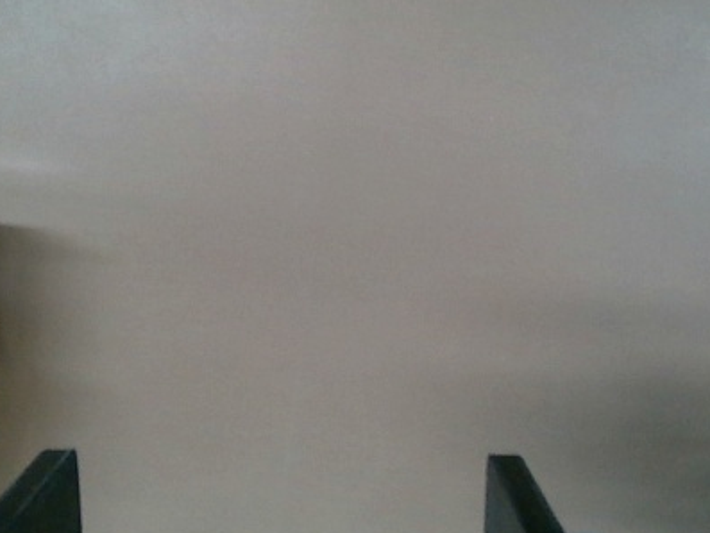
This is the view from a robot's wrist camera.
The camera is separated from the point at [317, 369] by 59.9 cm.
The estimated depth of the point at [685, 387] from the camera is 60.2 cm.
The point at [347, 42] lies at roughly 54.0 cm from the camera.
